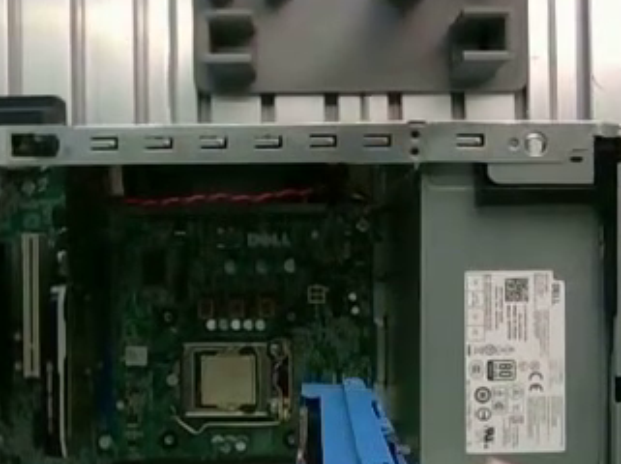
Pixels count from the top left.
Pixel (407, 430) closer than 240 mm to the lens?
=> no
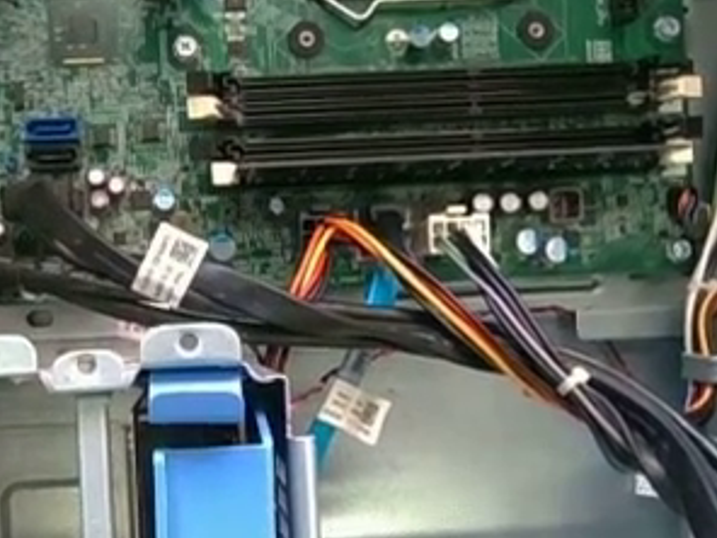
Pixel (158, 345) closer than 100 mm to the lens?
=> no
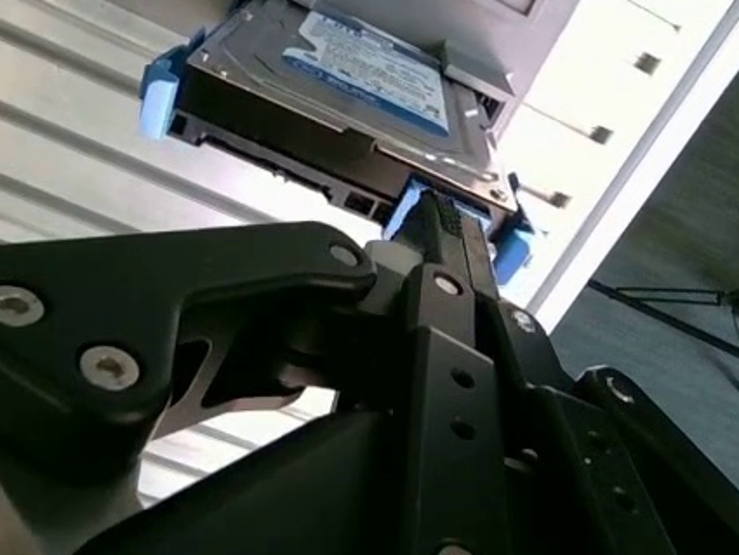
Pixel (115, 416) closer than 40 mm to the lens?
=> no
